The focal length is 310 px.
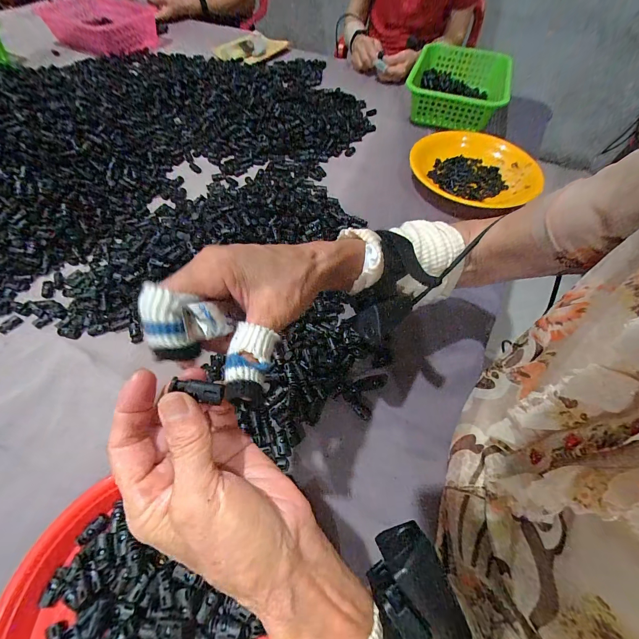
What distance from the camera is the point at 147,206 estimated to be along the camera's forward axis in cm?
56.1

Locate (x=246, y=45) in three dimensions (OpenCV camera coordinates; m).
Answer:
(-0.213, -0.801, 0.894)

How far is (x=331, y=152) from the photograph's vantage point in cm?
66.7

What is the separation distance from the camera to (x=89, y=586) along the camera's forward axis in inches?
10.33

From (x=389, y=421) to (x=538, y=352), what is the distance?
0.570 ft

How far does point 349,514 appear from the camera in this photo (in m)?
0.313

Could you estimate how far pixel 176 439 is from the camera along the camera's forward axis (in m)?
0.149

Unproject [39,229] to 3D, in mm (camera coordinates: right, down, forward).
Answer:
(-432, -138, 470)

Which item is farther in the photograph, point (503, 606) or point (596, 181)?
point (503, 606)

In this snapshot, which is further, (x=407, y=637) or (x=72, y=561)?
(x=72, y=561)

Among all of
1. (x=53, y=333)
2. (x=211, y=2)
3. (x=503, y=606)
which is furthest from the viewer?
(x=211, y=2)

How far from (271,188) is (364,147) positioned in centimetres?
29.4

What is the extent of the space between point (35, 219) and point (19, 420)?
309mm

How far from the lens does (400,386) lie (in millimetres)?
388

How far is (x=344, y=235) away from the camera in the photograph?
249mm

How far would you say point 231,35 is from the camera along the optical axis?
1013mm

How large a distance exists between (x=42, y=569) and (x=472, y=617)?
0.382m

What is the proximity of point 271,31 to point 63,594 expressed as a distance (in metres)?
1.797

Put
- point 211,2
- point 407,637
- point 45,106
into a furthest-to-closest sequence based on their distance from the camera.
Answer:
point 211,2 > point 45,106 > point 407,637

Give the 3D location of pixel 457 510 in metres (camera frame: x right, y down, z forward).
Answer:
(0.133, 0.184, 0.294)

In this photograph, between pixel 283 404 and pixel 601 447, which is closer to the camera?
pixel 601 447

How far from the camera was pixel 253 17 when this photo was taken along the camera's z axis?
1140 millimetres

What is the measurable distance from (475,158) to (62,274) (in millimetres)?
795
